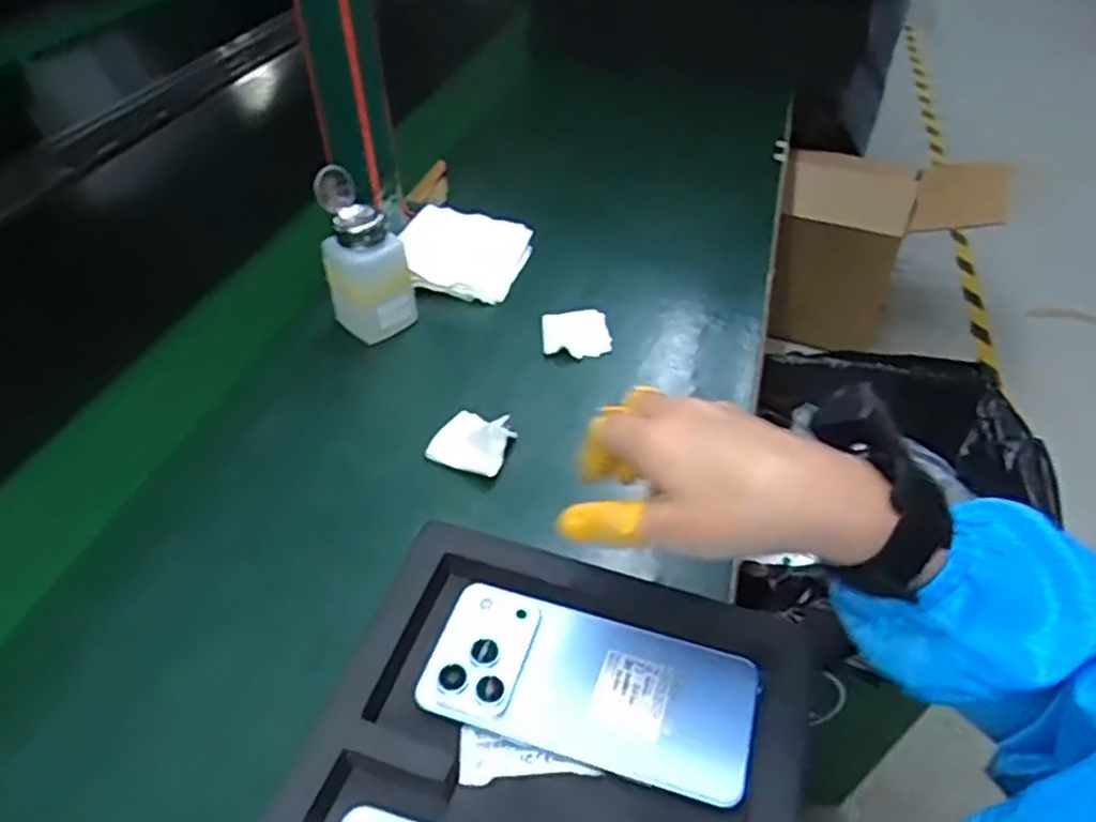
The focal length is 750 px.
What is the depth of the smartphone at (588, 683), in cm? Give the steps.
Opposite edges: (436, 641), (751, 739)
Actual size across the line of sight ≈ 16.9 cm
Size in the image = √((751 − 436)² + (739 − 641)²) = 330 px
Depth = focal length × actual size ÷ size in the image = 750 × 16.9 ÷ 330 = 38.4 cm
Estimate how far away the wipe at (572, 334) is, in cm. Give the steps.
Opposite edges: (542, 337), (612, 338)
Actual size across the line of sight ≈ 5.8 cm
Size in the image = √((612 − 542)² + (338 − 337)²) = 70 px
Depth = focal length × actual size ÷ size in the image = 750 × 5.8 ÷ 70 = 62.1 cm
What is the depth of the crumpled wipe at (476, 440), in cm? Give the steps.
Opposite edges: (430, 441), (504, 459)
Actual size across the line of sight ≈ 5.3 cm
Size in the image = √((504 − 430)² + (459 − 441)²) = 76 px
Depth = focal length × actual size ÷ size in the image = 750 × 5.3 ÷ 76 = 52.3 cm
